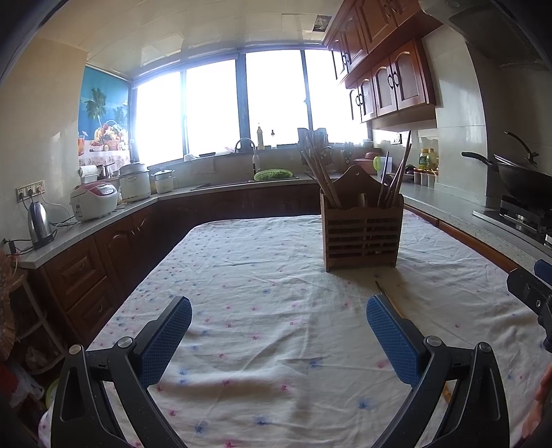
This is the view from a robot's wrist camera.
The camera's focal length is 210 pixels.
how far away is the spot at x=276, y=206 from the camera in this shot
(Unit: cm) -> About 147.5 centimeters
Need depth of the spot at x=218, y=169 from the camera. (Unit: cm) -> About 186.7 centimeters
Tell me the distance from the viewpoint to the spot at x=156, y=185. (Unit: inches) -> About 61.9 inches
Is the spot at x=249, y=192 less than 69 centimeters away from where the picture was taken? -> Nope
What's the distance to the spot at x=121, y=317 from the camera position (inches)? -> About 10.4 inches
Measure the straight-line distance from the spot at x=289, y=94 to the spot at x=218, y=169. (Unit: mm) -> About 1060 millimeters
